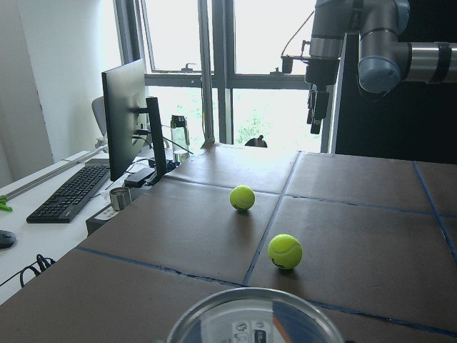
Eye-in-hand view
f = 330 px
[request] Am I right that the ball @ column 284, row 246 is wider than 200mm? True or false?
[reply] false
